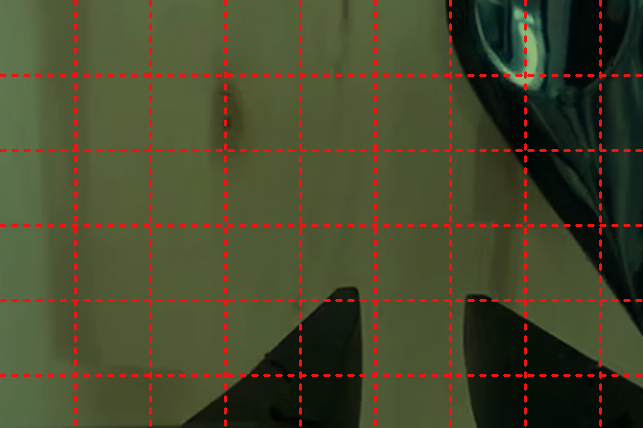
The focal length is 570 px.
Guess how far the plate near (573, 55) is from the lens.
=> ~11.7 cm.
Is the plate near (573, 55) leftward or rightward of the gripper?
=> Right.
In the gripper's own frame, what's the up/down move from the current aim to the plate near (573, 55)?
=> 4.7 cm up.
